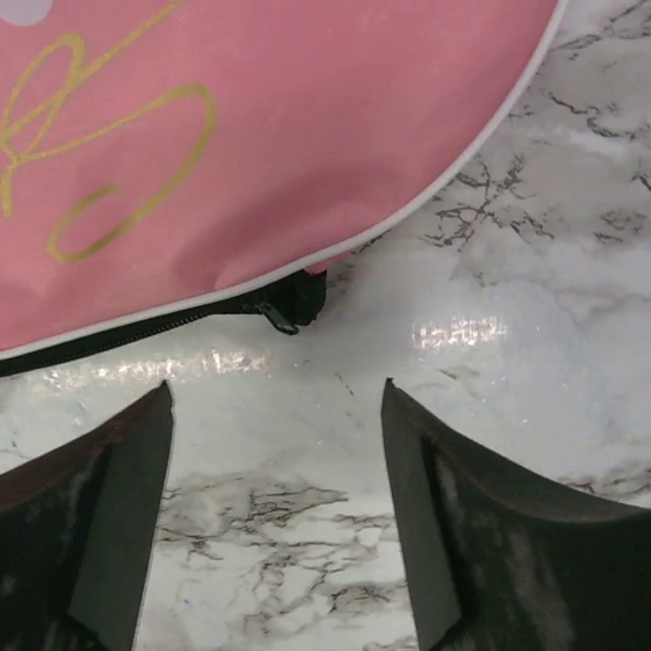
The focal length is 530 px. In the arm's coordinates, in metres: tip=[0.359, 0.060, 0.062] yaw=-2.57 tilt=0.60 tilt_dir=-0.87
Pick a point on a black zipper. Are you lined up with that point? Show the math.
Black zipper: at (292, 301)
Spot straight below the gripper: (292, 347)
Gap right in the image ≈ 0.002 m
Gap up in the image ≈ 0.019 m
Image right, in the arm's axes = (cos(yaw), sin(yaw)) = (cos(-2.57), sin(-2.57)) = (-0.841, -0.541)
Image up, in the arm's axes = (-sin(yaw), cos(yaw)) = (0.541, -0.841)
Move = gap right * image right + gap up * image up = 0.002 * (-0.841, -0.541) + 0.019 * (0.541, -0.841) = (0.009, -0.017) m
Goal = tip + move = (0.359, 0.060) + (0.009, -0.017) = (0.368, 0.043) m
Length of the move = sqrt(0.009^2 + (-0.017)^2) = 0.019 m
Lined up (within 0.02 m)? 0.019 < 0.02, so yes
